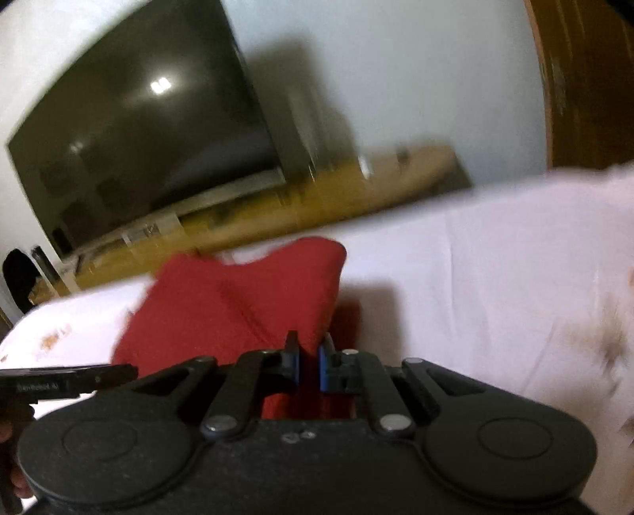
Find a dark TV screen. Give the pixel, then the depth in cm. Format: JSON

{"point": [139, 139], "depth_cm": 74.3}

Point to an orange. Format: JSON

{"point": null}

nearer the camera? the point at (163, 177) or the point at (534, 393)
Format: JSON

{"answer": "point at (534, 393)"}

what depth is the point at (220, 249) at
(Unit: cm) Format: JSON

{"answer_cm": 74.0}

